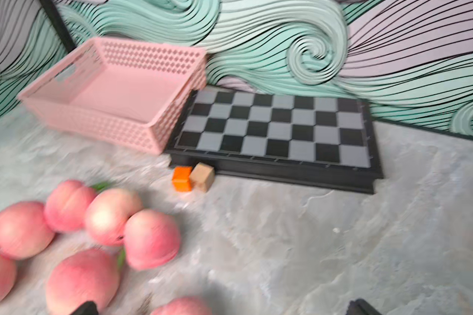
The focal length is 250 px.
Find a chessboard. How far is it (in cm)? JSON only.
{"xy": [299, 140], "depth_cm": 42.9}
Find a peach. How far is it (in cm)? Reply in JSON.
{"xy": [24, 234], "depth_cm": 35.5}
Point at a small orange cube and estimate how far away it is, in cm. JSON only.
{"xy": [180, 175], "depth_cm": 42.2}
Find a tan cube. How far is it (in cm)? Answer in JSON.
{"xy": [203, 172], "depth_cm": 42.1}
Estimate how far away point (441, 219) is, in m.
0.366
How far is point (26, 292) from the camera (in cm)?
36.1
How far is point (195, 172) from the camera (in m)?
0.422
